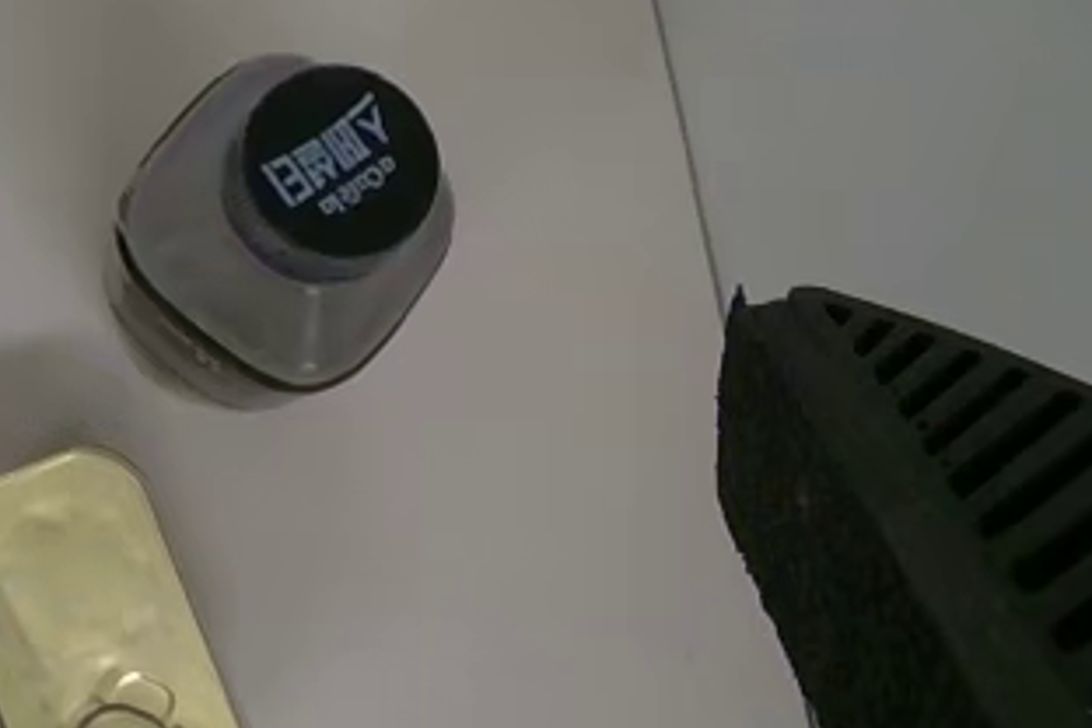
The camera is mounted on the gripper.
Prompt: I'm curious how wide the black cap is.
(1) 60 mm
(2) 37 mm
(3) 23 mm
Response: (2) 37 mm

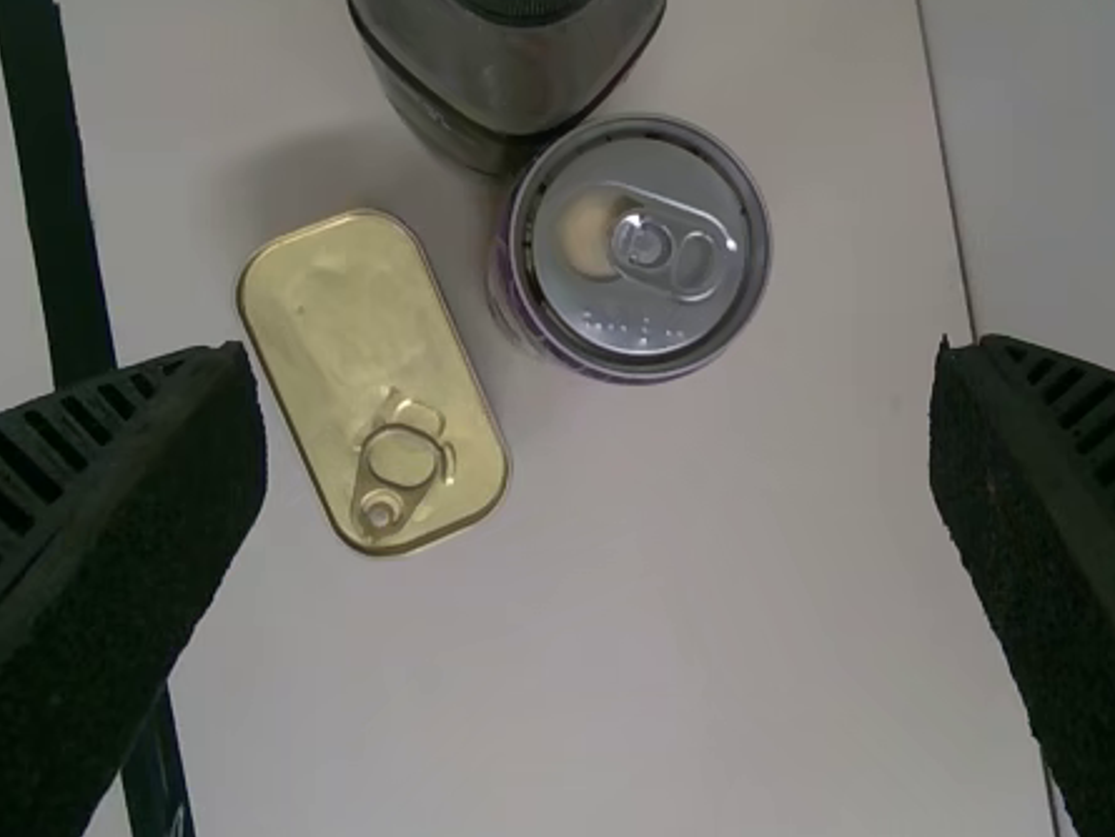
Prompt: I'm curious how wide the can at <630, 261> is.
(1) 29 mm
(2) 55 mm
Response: (2) 55 mm

